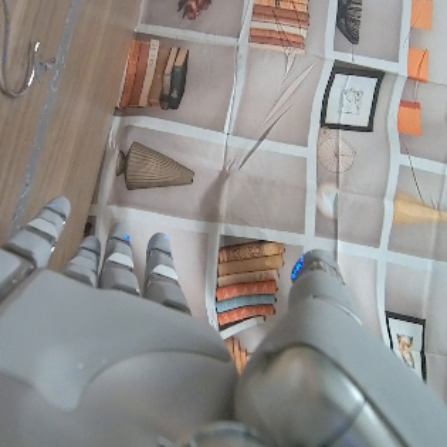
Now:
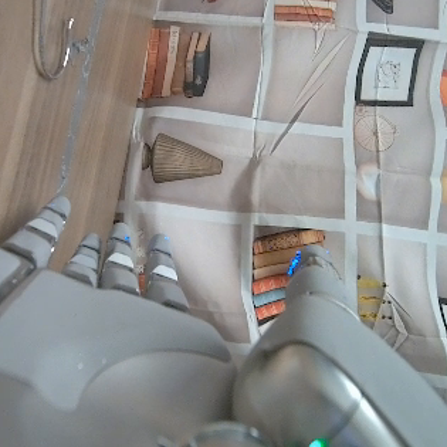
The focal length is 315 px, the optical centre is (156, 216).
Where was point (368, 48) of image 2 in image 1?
[334, 75]
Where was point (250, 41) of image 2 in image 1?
[225, 60]
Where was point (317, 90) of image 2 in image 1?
[285, 110]
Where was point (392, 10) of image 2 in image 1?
[357, 41]
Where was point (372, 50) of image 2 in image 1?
[337, 77]
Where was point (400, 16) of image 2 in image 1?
[365, 47]
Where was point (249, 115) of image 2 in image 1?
[221, 130]
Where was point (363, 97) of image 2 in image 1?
[328, 120]
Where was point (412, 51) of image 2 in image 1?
[373, 81]
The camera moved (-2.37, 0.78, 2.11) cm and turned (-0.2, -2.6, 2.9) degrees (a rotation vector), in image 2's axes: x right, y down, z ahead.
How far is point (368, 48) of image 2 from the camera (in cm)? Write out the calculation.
In image 1: (334, 75)
Lens distortion: small, but non-square pixels can throw off triangulation
Estimated depth ≈ 53.1 cm
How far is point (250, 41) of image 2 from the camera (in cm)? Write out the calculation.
In image 1: (225, 60)
Lens distortion: small, but non-square pixels can throw off triangulation
Estimated depth ≈ 53.6 cm
